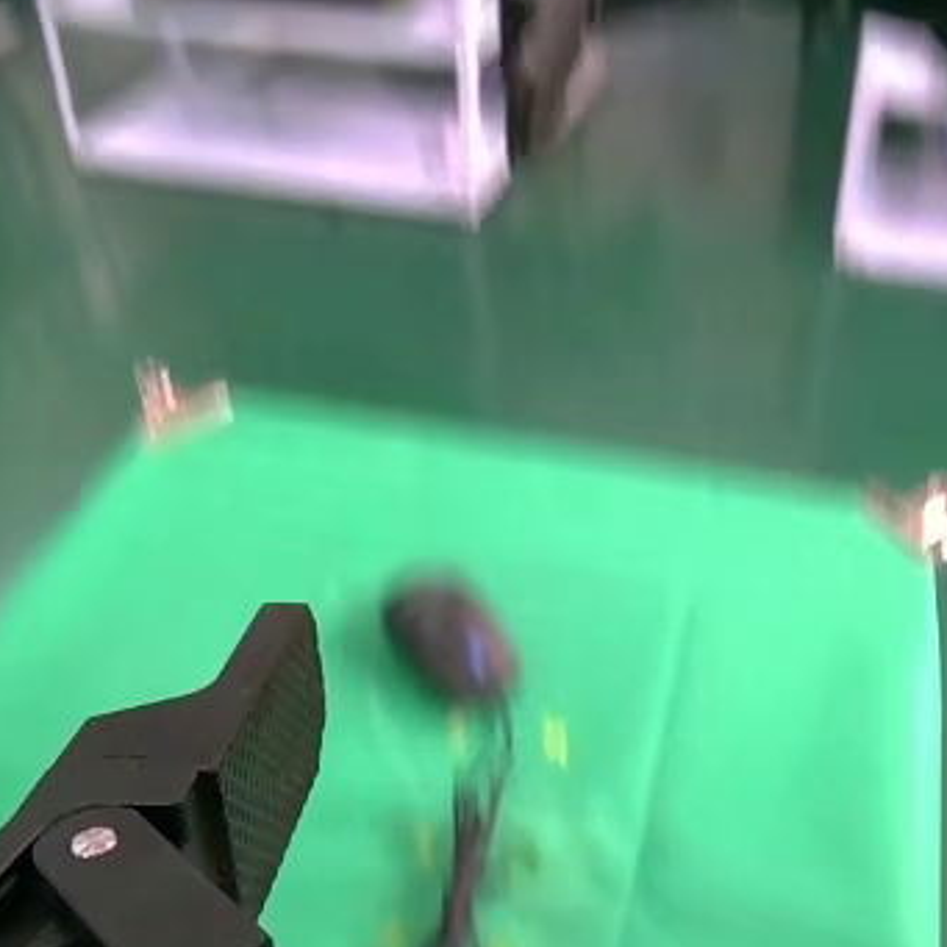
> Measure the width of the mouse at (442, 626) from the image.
5.3 cm
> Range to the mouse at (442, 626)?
65.5 cm
